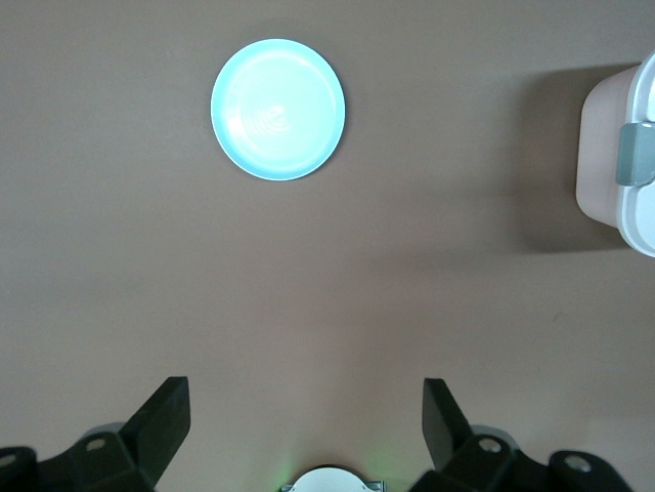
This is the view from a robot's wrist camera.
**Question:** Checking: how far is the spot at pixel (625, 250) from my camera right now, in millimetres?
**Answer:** 596 mm

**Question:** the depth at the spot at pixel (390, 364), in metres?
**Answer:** 0.654 m

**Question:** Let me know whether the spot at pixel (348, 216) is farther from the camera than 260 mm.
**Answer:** Yes

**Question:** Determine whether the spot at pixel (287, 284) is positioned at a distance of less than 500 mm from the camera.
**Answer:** No

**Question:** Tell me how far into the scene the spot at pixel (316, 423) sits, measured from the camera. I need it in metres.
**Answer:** 0.686 m

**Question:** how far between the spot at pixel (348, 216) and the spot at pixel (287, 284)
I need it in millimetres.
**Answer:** 143 mm

